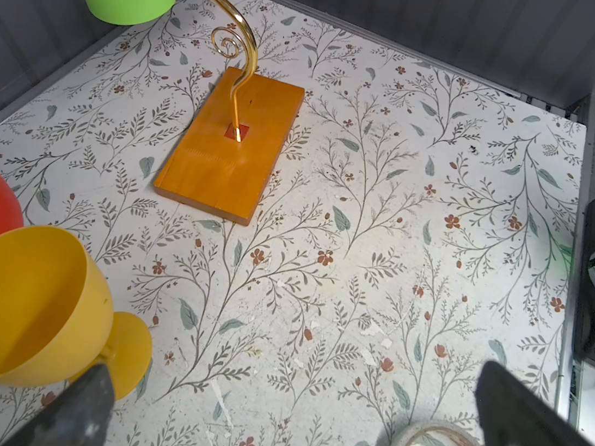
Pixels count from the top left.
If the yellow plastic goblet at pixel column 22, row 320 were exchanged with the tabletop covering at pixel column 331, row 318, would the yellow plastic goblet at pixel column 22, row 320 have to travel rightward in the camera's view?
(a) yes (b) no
(a)
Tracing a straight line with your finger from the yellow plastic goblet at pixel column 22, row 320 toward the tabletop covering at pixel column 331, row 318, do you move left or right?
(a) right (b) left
(a)
